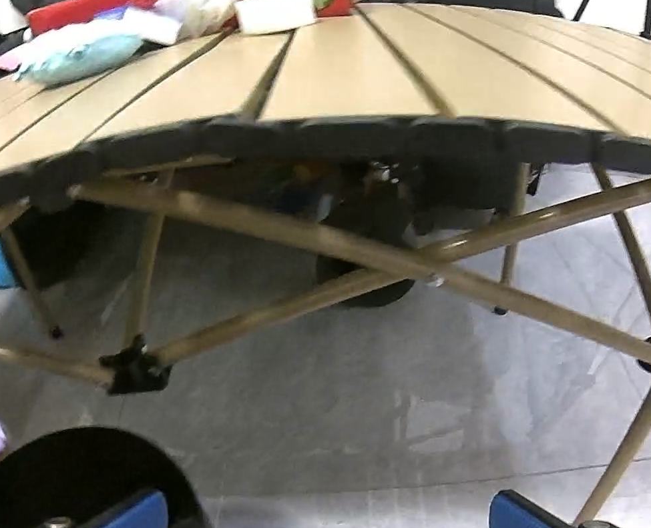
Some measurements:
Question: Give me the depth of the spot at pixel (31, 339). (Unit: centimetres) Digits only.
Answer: 87.2

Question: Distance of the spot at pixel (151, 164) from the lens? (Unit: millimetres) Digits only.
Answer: 150

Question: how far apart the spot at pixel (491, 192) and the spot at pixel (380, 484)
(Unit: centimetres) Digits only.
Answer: 60.8

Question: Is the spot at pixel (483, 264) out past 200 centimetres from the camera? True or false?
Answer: false

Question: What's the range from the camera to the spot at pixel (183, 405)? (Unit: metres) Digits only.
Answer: 0.703

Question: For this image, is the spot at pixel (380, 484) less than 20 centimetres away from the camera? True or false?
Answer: false

